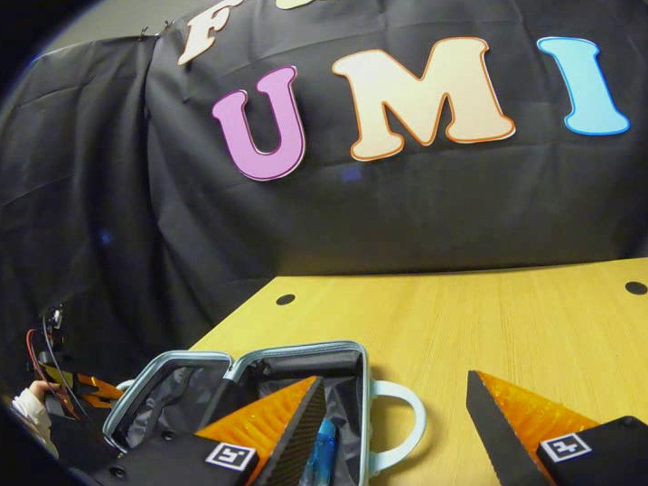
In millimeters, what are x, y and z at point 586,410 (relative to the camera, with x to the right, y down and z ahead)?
(342, 266, 212)

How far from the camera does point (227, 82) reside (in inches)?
33.55

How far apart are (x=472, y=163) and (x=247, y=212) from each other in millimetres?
707

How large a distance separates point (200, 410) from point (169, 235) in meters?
1.036

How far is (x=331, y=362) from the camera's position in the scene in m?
0.430

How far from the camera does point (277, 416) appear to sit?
0.108 meters

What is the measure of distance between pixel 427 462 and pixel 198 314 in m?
1.253

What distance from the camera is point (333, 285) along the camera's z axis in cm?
85.1

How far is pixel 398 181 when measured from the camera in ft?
2.296

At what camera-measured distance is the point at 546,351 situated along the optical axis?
0.354m

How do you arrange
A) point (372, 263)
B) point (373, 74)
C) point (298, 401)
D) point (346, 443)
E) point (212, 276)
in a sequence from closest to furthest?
point (298, 401), point (346, 443), point (373, 74), point (372, 263), point (212, 276)

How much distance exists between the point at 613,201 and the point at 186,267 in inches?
62.21

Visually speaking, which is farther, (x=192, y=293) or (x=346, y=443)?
(x=192, y=293)

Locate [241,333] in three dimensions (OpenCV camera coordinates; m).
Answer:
(-0.224, 0.259, 0.711)

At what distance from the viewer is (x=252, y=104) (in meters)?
0.823

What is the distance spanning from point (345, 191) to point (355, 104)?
268 mm

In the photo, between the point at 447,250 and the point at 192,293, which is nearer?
the point at 447,250

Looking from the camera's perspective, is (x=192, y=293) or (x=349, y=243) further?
(x=192, y=293)

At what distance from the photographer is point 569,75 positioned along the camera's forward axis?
0.398 metres

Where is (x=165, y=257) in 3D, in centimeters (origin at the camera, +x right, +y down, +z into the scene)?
(-75.8, 6.6, 124.3)

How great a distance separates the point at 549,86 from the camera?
17.43 inches

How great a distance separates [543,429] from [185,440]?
0.438 feet

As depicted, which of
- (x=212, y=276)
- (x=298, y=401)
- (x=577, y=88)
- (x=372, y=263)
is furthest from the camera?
(x=212, y=276)
